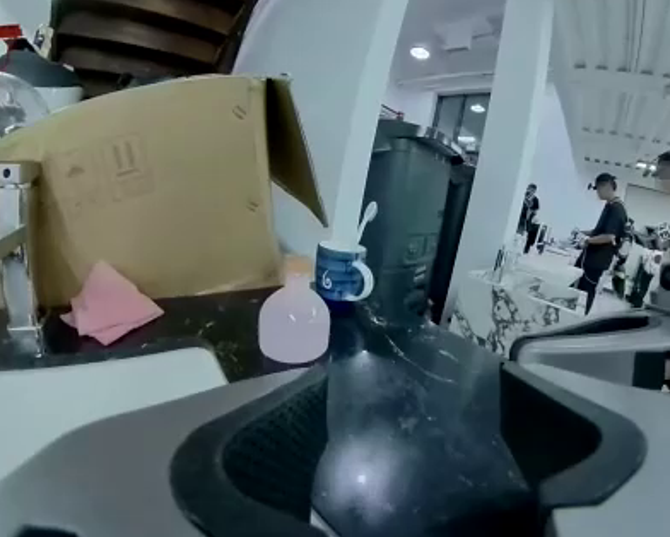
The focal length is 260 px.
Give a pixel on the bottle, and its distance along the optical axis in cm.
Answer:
[294,322], 27.1 cm

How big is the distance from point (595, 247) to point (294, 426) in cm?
305.2

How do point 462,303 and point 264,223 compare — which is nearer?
point 264,223

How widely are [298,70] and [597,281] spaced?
306.6 cm

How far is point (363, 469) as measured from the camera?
0.540 ft

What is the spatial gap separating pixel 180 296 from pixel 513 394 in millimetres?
420

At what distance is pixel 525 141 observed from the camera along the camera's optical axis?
924mm

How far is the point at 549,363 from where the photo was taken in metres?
0.096

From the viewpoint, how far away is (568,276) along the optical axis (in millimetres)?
1139

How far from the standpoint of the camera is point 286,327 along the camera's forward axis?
0.882ft

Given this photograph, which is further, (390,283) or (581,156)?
(581,156)

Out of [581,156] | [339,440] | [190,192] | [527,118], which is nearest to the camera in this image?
[339,440]

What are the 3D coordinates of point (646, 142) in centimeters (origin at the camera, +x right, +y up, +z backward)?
(470.9, 193.5, -180.8)

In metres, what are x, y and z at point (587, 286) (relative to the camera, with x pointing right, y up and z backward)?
(2.528, -0.266, -1.837)

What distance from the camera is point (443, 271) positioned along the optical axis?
1.447 meters

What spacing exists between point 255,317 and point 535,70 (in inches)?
61.85

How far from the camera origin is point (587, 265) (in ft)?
5.971

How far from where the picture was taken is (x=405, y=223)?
3.232 ft
